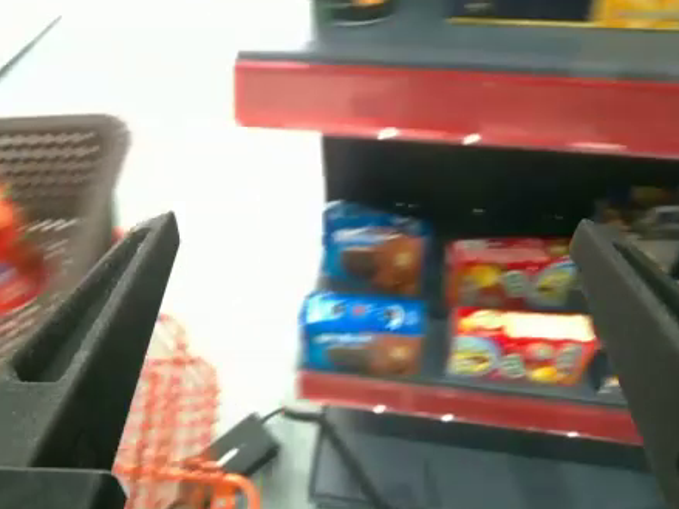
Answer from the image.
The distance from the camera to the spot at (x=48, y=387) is 74 millimetres.
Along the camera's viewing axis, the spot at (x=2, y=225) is 341 millimetres out.
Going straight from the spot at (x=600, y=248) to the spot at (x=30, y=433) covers 114 millimetres.
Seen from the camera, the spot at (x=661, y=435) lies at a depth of 89 millimetres.
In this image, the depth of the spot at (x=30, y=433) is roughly 66 millimetres.
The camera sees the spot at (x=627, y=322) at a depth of 100 millimetres.
